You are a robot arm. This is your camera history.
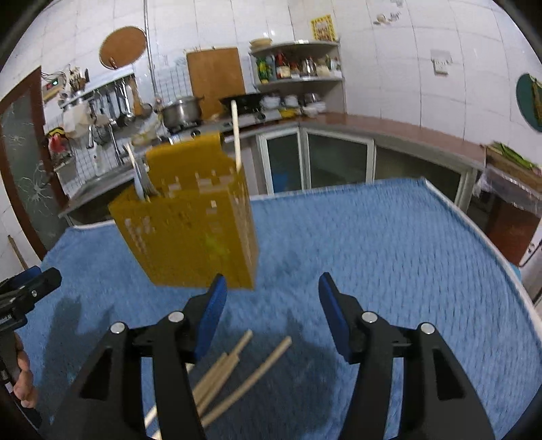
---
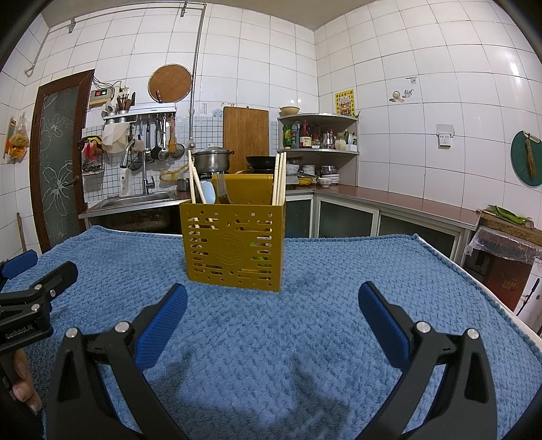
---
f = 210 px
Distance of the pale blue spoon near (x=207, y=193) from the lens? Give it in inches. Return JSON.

{"value_in": 12.9}

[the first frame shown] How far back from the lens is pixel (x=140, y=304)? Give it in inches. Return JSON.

{"value_in": 8.7}

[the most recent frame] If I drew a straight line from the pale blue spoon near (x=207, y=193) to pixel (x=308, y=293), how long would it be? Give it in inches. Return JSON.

{"value_in": 8.7}

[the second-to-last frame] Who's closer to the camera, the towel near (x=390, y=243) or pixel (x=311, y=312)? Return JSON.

{"value": "pixel (x=311, y=312)"}

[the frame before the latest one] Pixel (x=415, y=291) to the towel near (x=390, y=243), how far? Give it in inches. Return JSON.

{"value_in": 3.4}

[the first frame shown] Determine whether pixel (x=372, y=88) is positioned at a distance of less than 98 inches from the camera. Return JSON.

{"value": true}

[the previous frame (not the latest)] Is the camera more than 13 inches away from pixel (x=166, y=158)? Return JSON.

{"value": false}

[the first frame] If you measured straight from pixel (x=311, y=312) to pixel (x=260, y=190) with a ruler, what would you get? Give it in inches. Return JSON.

{"value_in": 47.8}

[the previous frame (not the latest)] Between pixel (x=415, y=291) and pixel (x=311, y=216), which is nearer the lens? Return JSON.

{"value": "pixel (x=415, y=291)"}

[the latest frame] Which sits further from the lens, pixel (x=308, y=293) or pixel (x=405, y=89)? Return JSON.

{"value": "pixel (x=405, y=89)"}

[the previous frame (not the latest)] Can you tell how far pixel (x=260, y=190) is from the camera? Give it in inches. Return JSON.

{"value_in": 53.9}

